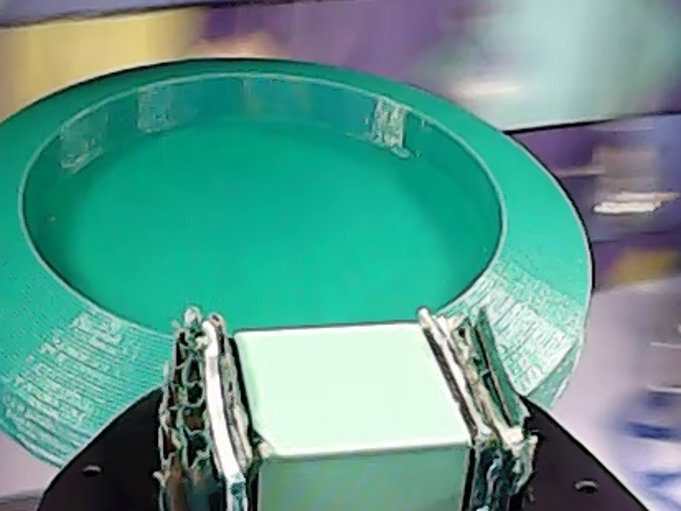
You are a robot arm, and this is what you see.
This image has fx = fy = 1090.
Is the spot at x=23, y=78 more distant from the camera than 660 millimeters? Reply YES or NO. NO
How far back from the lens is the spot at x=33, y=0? The spot at x=33, y=0 sits about 332 millimeters away.
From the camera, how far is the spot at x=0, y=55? 335 millimeters, roughly.
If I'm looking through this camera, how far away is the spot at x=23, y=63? I'd say 339 millimeters.
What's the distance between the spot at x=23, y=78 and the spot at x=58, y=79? About 11 millimeters, straight-line.
